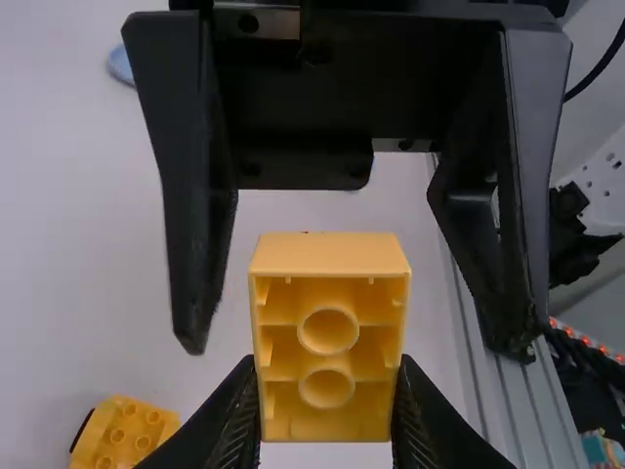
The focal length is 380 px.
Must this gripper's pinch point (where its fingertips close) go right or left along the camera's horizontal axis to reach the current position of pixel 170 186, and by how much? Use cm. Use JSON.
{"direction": "left", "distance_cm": 3.3}

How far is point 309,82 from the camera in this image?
4.62 inches

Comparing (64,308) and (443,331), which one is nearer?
(64,308)

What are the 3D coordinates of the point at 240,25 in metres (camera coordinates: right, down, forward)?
(-0.023, -0.060, 0.106)

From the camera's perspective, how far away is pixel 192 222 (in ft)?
0.264

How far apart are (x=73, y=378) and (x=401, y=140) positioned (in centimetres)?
27.4

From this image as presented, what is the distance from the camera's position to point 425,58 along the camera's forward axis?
11.0 centimetres

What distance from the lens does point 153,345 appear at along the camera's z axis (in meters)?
0.304

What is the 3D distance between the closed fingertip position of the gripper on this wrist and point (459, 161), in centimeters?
8.0

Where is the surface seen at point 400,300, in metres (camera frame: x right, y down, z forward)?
(0.016, 0.012, 0.076)

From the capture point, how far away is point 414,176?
668mm

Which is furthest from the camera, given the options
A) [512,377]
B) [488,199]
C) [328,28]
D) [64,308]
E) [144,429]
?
[512,377]

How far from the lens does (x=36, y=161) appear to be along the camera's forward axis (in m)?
0.354

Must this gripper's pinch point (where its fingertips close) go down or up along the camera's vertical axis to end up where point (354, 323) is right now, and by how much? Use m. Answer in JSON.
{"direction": "up", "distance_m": 0.017}

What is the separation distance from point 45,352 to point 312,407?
267 mm

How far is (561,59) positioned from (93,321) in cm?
32.8

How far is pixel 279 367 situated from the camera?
8.4cm

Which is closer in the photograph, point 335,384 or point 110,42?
point 335,384

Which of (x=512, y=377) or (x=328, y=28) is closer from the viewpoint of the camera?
(x=328, y=28)

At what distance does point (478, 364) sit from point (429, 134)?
0.353 metres

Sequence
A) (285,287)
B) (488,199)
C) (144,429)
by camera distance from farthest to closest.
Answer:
(144,429), (488,199), (285,287)

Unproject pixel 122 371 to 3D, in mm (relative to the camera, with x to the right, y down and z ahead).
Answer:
(-148, 100, 282)

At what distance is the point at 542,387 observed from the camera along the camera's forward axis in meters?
0.421

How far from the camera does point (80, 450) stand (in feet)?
0.727

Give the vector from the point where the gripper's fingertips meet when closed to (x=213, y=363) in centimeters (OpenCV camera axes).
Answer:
(-9.0, 7.0, 22.2)

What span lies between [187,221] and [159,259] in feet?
0.978
